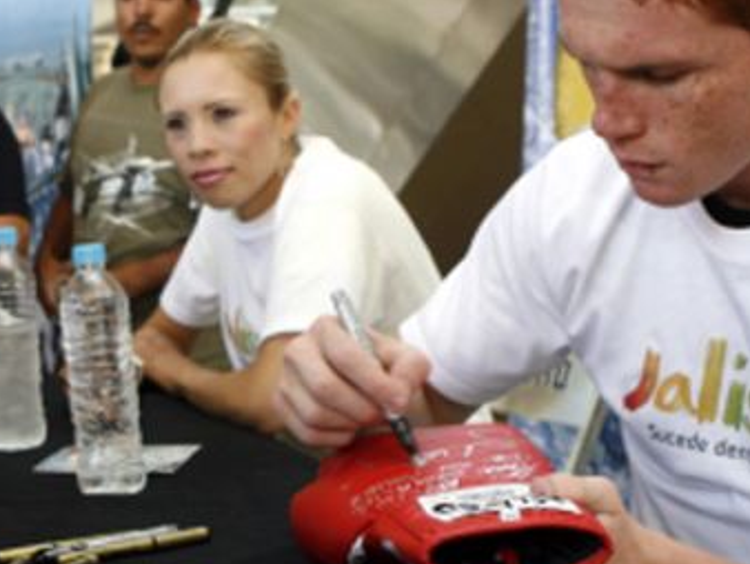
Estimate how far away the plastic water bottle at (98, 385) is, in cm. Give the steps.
Edge pixels: (86, 243), (115, 495)
Actual span ~ 30.7 cm
Span in the image = sqrt((115 - 86)**2 + (495 - 243)**2) = 254 px
Focal length ~ 1240 px
Depth = focal length * actual span / span in the image = 1240 * 30.7 / 254 = 149.9 cm
